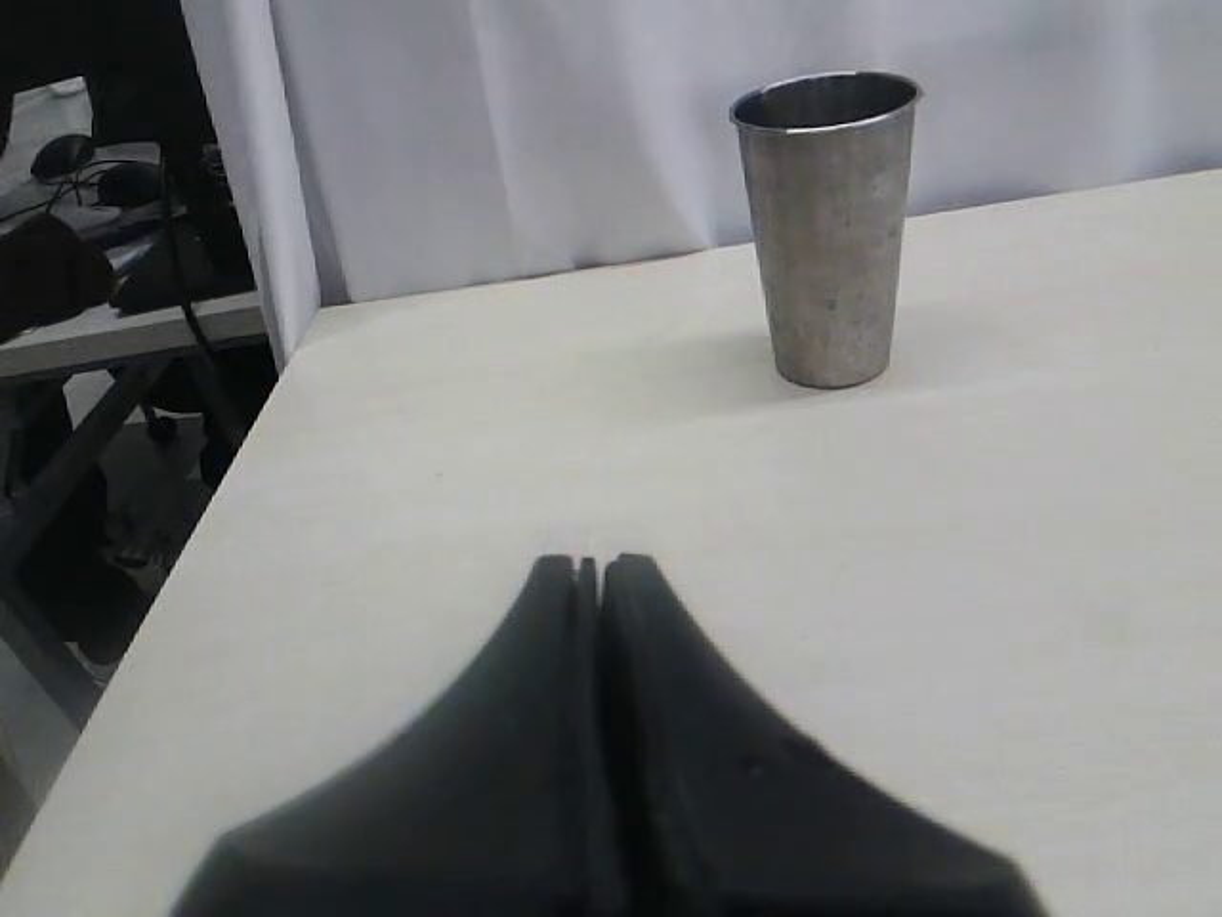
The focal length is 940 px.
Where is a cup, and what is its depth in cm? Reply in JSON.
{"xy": [825, 142], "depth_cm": 42.2}
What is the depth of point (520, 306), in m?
0.655
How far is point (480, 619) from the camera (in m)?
0.398
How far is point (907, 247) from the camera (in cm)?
63.0
